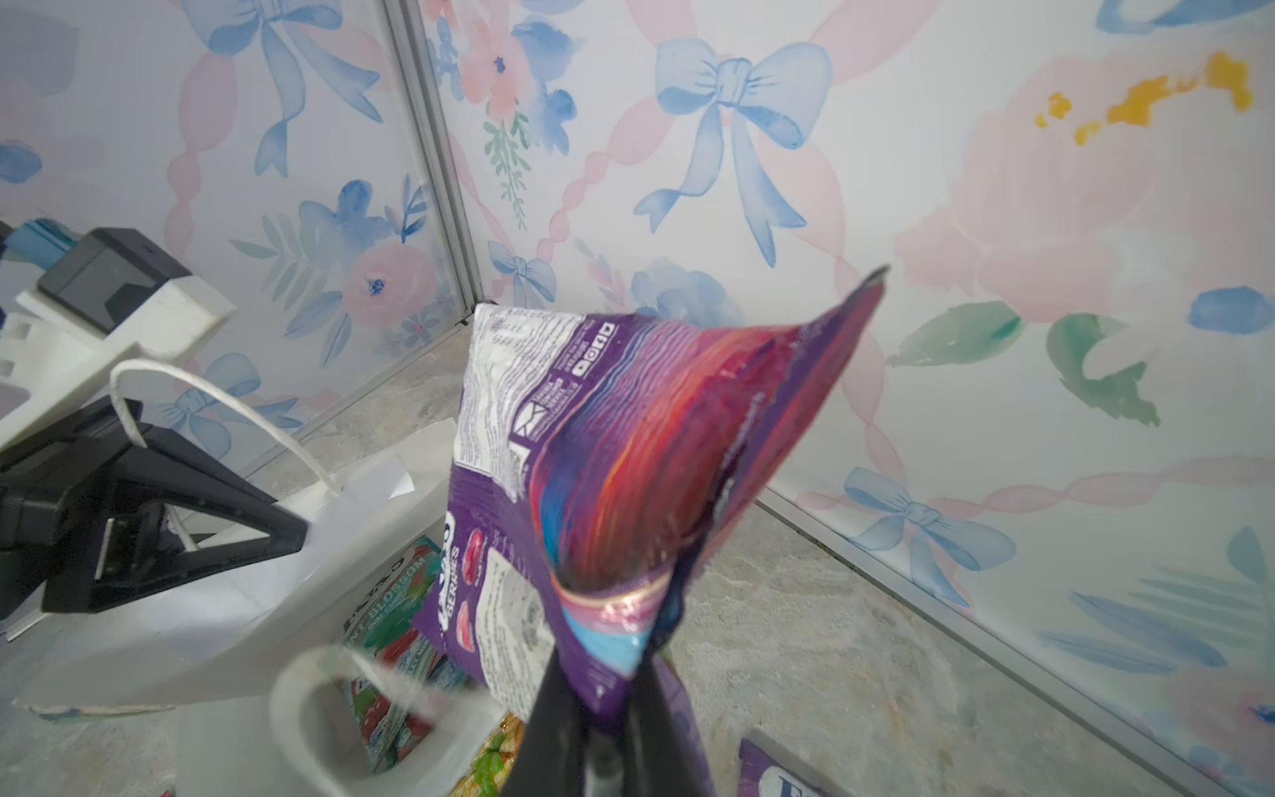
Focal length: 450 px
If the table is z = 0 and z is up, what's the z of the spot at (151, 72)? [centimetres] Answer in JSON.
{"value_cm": 35.6}

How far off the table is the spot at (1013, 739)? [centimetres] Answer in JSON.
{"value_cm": 0.0}

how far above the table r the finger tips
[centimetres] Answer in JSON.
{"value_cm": 37.9}

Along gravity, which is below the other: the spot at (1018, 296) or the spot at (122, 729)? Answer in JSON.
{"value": "spot at (122, 729)"}

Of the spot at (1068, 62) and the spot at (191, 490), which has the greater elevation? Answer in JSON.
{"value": "spot at (1068, 62)"}

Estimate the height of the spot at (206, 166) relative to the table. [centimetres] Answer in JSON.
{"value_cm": 28.0}

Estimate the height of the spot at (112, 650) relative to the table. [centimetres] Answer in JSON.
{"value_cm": 25.9}

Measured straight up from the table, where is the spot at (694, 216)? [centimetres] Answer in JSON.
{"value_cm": 26.0}

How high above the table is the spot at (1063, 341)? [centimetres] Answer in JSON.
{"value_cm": 27.7}

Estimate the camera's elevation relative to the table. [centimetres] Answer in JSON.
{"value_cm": 48.3}

